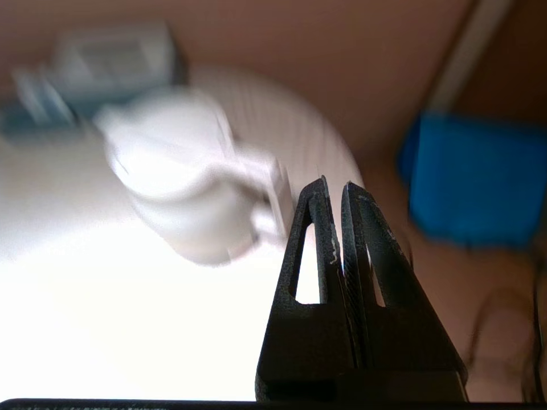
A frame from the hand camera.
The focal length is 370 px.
the surface at (335, 32) or the surface at (257, 326) nearer camera: The surface at (257, 326).
the surface at (181, 222) or the surface at (546, 36) nearer camera: The surface at (181, 222).
the surface at (84, 43) or the surface at (242, 218) nearer camera: The surface at (242, 218).
estimated depth of the surface at (94, 63): 558mm.
dist the surface at (546, 36) to the surface at (94, 63): 721mm.
